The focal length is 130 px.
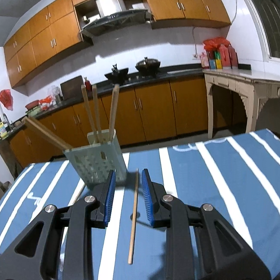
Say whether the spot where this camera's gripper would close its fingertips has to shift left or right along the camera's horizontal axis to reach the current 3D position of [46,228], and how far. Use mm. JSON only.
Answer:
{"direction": "left", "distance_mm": 37}

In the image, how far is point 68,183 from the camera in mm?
382

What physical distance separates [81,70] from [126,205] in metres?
2.038

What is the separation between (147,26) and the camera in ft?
4.483

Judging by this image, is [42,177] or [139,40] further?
[139,40]

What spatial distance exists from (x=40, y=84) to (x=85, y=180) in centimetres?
243.1

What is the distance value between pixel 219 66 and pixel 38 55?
255.3 centimetres

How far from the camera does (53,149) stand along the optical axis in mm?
1753

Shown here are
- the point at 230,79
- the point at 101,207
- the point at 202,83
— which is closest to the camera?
the point at 101,207

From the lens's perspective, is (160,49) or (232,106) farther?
(160,49)

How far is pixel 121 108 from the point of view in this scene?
4.680 ft

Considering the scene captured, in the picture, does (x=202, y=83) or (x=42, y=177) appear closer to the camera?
(x=42, y=177)

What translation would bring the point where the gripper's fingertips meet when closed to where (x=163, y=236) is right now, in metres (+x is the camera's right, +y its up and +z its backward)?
(0.058, -0.147, -0.073)

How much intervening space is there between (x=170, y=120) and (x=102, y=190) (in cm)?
147.6

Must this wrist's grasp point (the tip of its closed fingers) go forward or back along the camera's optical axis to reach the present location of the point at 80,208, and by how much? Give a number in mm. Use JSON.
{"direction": "back", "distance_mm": 65}

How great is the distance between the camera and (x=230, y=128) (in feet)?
5.004

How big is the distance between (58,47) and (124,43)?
922mm

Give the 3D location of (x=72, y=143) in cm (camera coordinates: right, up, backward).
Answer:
(-93.1, -4.4, -167.7)

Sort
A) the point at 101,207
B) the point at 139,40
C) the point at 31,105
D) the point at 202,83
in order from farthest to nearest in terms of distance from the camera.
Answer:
the point at 31,105, the point at 139,40, the point at 202,83, the point at 101,207

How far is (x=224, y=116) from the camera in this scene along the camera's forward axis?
4.675 feet

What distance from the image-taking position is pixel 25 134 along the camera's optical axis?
51.26 inches

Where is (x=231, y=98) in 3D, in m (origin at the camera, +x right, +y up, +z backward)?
(1.133, 0.504, -1.297)

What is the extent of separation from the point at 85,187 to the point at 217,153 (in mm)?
417

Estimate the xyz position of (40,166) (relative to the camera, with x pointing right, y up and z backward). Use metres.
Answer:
(-0.484, -0.130, -0.505)

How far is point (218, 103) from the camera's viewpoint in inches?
53.16

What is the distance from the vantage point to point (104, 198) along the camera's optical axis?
7.8cm

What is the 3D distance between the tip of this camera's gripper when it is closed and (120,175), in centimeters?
20.3
